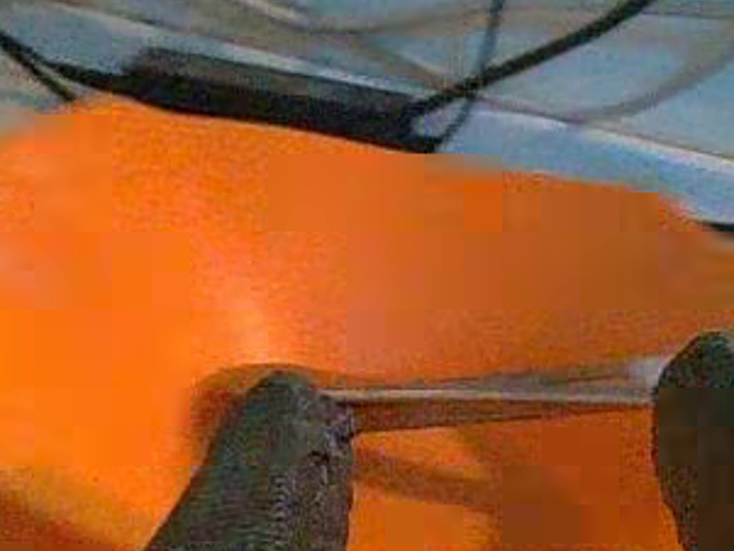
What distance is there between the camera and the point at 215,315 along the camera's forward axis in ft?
0.757

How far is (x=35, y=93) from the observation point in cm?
45.8

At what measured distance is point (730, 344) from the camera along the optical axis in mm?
95

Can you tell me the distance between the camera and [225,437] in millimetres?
91

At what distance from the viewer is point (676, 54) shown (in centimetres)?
46.0

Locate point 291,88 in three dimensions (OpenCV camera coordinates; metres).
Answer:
(-0.034, -0.083, 0.455)

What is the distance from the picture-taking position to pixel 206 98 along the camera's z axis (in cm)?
44.5

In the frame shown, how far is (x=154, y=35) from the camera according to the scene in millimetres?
489

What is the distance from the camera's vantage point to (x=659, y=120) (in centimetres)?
47.7

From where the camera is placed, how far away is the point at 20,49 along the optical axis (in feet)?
1.565
